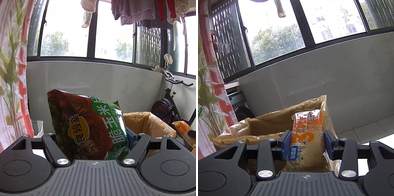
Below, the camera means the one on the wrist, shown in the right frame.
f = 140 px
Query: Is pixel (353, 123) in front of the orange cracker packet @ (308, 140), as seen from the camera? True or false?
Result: false
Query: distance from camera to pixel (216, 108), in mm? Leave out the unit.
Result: 790
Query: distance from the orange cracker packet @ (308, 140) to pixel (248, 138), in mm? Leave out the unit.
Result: 181
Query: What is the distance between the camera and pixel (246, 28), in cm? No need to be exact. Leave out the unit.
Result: 158
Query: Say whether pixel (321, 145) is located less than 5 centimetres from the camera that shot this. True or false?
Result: false
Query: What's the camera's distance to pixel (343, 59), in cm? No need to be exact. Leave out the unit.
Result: 140
